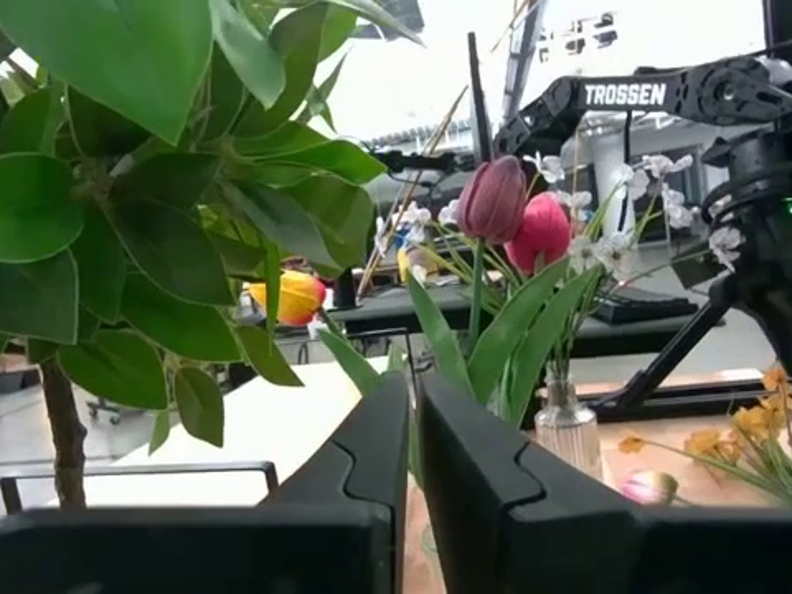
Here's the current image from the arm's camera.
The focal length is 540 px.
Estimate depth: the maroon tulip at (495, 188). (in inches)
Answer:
11.4
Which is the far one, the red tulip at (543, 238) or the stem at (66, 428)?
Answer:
red tulip
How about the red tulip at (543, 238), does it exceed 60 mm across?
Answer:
No.
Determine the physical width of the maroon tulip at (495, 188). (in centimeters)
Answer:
3.4
